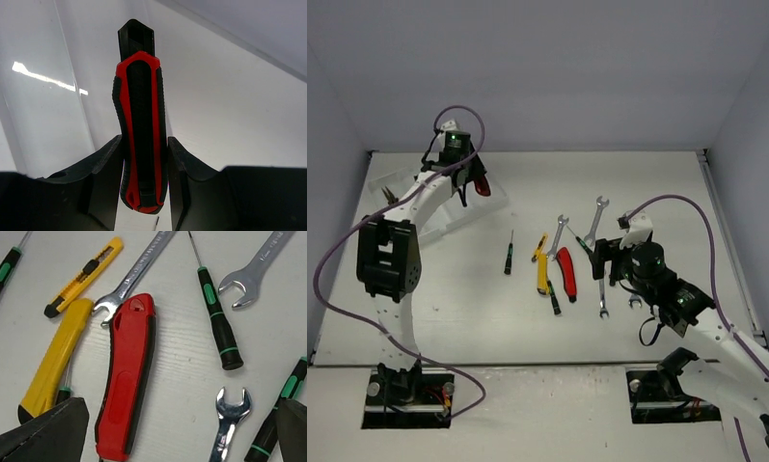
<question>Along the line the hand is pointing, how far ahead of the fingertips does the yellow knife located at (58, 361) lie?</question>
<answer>12.6 centimetres</answer>
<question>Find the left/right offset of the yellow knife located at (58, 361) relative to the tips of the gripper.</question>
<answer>10.5 centimetres left</answer>
